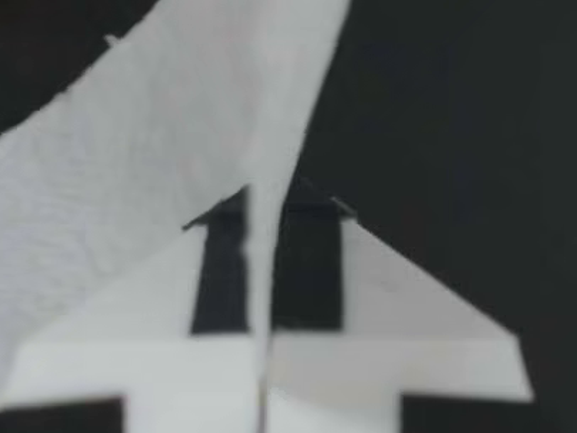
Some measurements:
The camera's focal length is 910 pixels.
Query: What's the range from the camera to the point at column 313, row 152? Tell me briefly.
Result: Estimated at 9.9 in.
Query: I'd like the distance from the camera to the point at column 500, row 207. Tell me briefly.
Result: About 9.9 in.
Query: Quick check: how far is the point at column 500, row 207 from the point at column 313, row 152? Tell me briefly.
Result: Just about 2.1 in.
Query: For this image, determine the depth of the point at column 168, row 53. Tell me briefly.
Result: 9.8 in from the camera.
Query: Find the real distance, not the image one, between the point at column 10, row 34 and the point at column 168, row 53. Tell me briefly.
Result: Close to 1.9 in.
